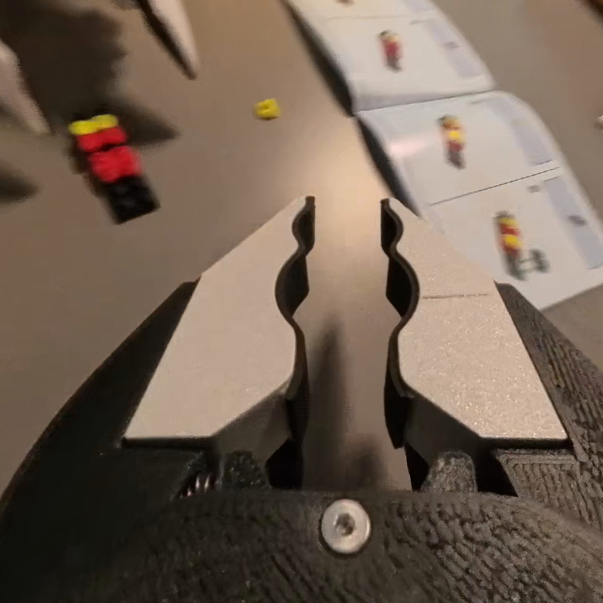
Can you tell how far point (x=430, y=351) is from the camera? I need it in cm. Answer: 7.8 centimeters
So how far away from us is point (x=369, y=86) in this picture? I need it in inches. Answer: 8.4 inches
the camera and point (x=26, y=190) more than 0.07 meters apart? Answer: yes
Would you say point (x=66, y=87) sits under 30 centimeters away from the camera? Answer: yes
